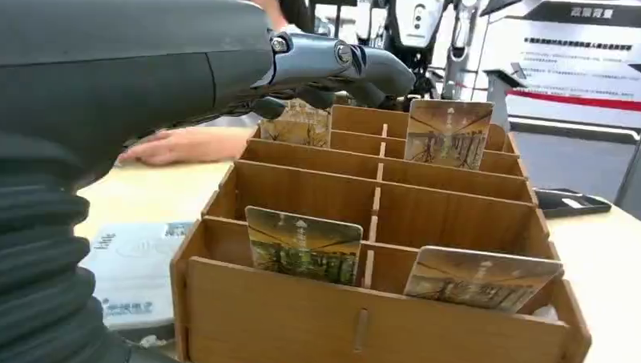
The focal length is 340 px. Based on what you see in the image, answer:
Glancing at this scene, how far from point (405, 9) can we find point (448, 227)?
1.771 meters

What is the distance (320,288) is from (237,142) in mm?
470

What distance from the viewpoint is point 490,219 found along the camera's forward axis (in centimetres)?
21.0

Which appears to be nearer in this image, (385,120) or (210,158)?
(385,120)

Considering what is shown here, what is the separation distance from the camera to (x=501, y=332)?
15.5 cm

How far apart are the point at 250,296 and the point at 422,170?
0.448 feet

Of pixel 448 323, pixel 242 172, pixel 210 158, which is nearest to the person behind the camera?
pixel 448 323

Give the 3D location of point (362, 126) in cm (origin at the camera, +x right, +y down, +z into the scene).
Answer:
(3.4, -4.4, 27.4)

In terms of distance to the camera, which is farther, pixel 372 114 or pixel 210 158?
pixel 210 158

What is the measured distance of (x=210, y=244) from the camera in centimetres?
20.1

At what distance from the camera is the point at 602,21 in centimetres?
458.0

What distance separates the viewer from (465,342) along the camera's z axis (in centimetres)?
15.9

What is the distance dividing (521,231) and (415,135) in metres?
0.090

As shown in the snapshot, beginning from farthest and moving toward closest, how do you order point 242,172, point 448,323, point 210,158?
point 210,158
point 242,172
point 448,323

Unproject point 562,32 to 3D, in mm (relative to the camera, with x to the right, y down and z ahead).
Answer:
(3354, -2070, 4684)

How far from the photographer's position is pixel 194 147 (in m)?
0.543

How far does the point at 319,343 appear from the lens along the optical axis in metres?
0.174

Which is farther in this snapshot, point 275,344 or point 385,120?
point 385,120

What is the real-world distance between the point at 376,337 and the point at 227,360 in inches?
3.36

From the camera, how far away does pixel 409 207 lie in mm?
218

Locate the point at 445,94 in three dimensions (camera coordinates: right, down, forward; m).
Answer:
(0.707, -0.491, 1.924)

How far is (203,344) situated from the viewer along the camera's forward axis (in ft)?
0.622

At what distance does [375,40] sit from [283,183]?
1.801 meters
